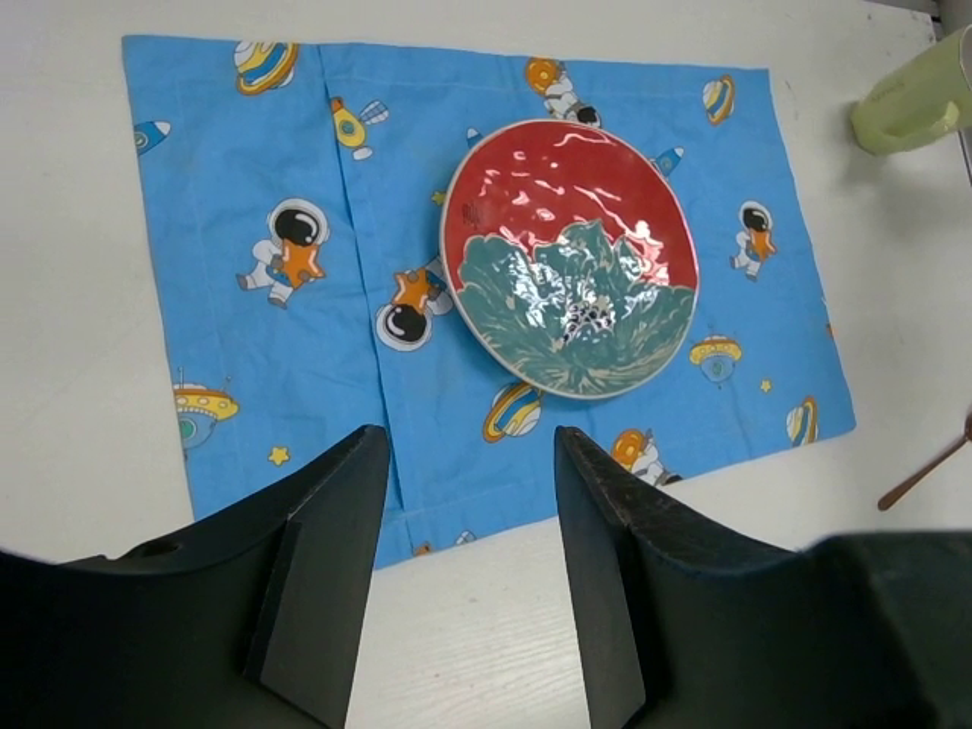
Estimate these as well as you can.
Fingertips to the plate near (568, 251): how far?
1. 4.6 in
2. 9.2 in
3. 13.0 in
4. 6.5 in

3

